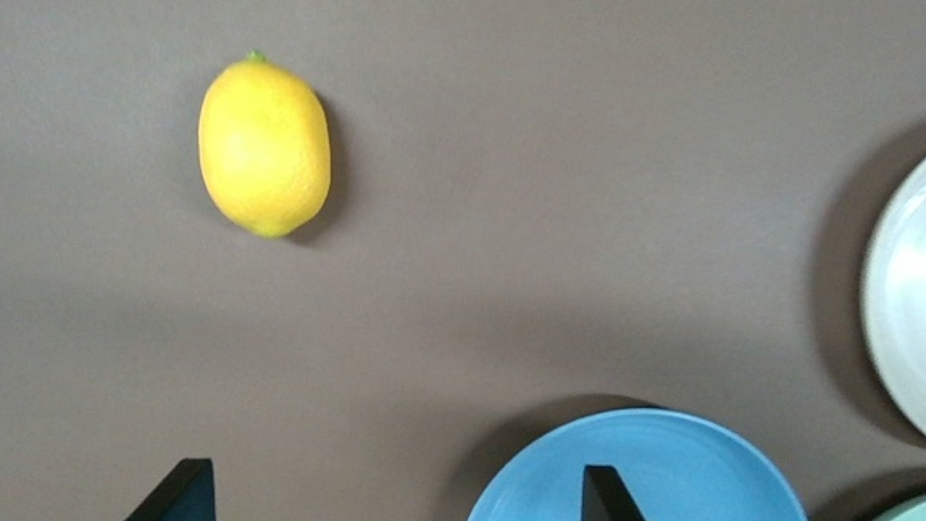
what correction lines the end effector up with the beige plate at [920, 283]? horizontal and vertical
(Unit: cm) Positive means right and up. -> [27.6, 3.3]
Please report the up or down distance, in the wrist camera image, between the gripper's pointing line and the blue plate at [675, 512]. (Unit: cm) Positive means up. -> -9.7
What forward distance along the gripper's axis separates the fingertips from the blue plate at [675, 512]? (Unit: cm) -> 17.9
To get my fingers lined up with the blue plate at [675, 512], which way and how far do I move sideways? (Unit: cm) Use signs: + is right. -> 14.3
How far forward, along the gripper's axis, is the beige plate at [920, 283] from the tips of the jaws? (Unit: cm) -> 18.2
